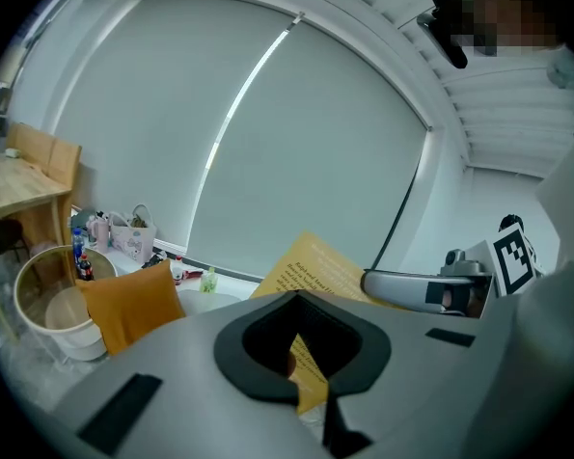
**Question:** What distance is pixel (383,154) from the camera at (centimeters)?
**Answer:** 106.3 centimeters

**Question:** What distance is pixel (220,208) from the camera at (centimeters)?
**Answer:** 88.0 centimeters

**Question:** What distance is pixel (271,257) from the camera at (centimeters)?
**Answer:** 108.2 centimeters

